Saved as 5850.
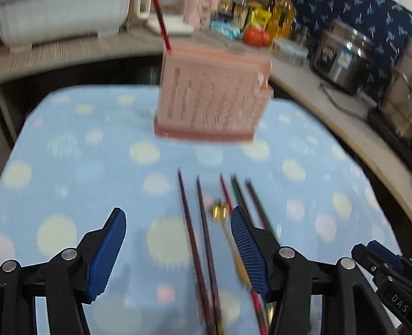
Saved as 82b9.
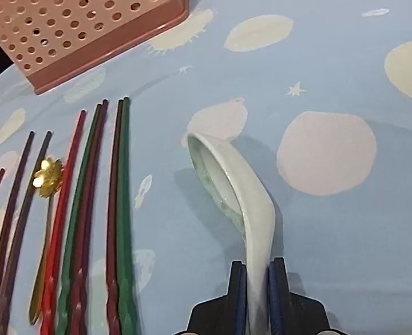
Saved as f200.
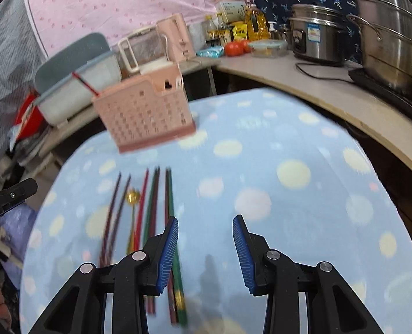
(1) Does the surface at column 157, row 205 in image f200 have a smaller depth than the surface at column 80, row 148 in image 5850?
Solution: yes
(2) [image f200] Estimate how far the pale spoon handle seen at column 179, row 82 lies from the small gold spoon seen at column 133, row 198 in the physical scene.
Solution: ~0.238 m
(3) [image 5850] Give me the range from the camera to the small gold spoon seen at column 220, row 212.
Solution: ~0.278 m
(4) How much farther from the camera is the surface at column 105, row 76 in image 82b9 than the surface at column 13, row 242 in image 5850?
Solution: 0.120 m
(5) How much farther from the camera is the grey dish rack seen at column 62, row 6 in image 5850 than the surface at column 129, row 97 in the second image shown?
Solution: 0.089 m
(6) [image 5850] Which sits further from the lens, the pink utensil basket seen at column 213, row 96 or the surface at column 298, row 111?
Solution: the surface at column 298, row 111
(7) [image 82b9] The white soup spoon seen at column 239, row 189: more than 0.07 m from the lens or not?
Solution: yes
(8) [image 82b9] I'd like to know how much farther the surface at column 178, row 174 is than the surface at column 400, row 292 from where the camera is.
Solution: ~0.079 m
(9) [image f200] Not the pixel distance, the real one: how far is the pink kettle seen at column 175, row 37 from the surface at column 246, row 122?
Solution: ~0.609 m
